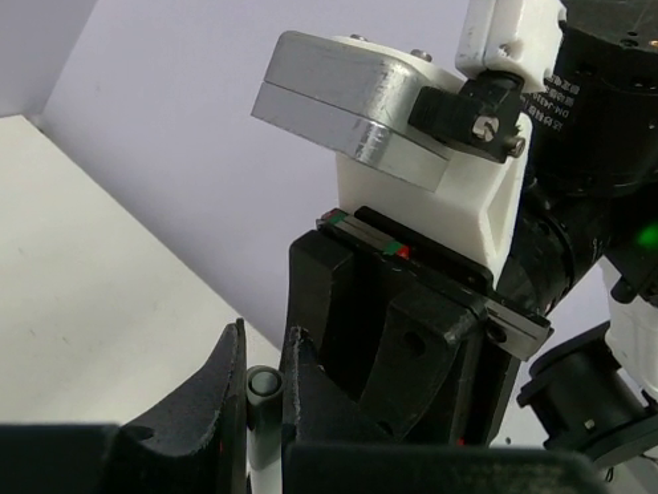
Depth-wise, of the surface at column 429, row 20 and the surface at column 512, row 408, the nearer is the surface at column 429, row 20.
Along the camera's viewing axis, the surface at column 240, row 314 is 87.6 centimetres out.
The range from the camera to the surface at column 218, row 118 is 77.5 centimetres.
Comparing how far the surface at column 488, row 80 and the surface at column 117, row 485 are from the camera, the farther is the surface at column 488, row 80.
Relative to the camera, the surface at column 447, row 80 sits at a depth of 11.9 centimetres.
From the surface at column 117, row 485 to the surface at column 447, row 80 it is 10.9 centimetres.
